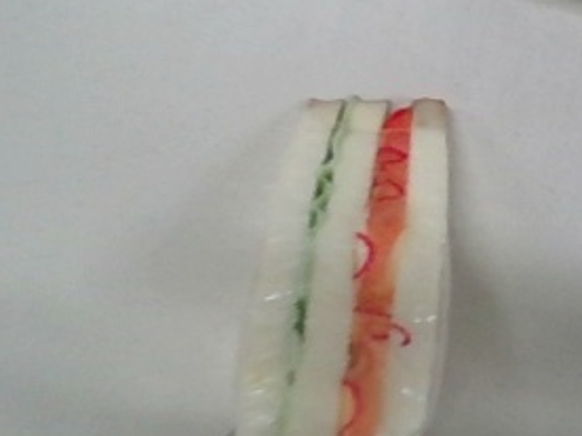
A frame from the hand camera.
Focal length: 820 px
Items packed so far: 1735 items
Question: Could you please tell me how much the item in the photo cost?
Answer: Sorry, the photo can't show that.

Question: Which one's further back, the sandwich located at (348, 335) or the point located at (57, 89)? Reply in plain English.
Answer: Between the sandwich located at (348, 335) and the point located at (57, 89), the one lying at greater depth is the point located at (57, 89).

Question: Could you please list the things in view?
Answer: There is a wrapped sandwich, or a model of one, with green and red-orange fillings on a plain pale surface.

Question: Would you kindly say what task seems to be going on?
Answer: Possibly picking up a sandwich, though no action is visible.

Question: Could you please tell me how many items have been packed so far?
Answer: 1735 items.

